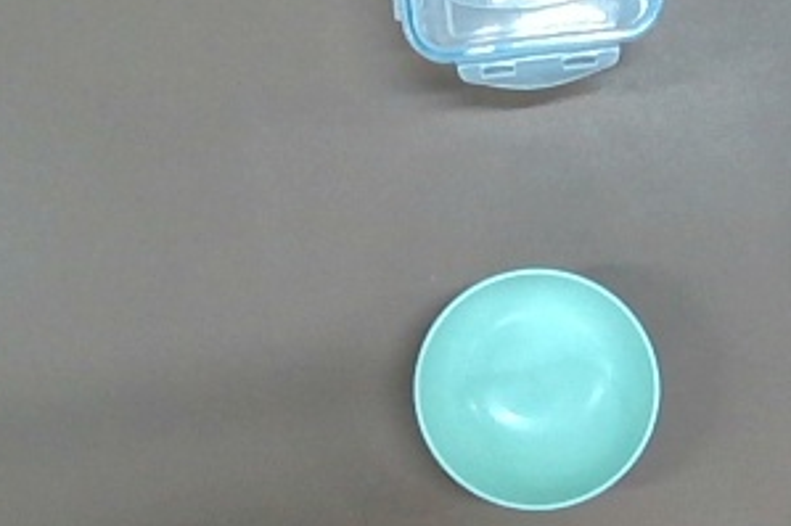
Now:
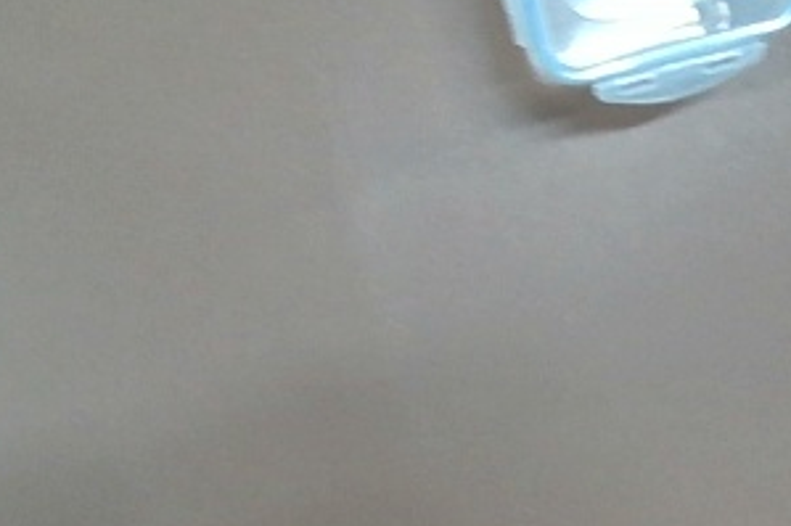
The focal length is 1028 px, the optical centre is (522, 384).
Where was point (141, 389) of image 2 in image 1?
[35, 285]
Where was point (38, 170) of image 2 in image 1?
out of view
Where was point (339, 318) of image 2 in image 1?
[220, 247]
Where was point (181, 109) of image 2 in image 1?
[100, 33]
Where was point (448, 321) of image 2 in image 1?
[318, 265]
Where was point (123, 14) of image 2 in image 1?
out of view
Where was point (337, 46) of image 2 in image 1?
out of view
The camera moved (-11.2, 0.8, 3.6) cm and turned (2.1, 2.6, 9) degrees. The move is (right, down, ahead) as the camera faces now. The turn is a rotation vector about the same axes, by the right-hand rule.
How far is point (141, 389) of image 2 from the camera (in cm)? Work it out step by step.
Match in image 1: (35, 285)
Lens distortion: small
With the camera's turn undone = (35, 285) rotated by (-2.1, -2.6, -9) degrees = (-29, 404)
Shift in x = -29 - 141 = -170 px
Pixels from centre = -29 - 522 = -551 px
Depth = (focal length * move right - pixels from centre * move ahead) / shift = (1028 * (-11.2) - (-551) * 3.6) / (-170) = (-11513.6 - (-1983.6)) / (-170) = -9530 / (-170) = 56.1 cm
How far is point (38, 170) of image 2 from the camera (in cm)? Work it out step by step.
Match in image 1: out of view, so can't triangulate
Estimated depth ~ 53.0 cm
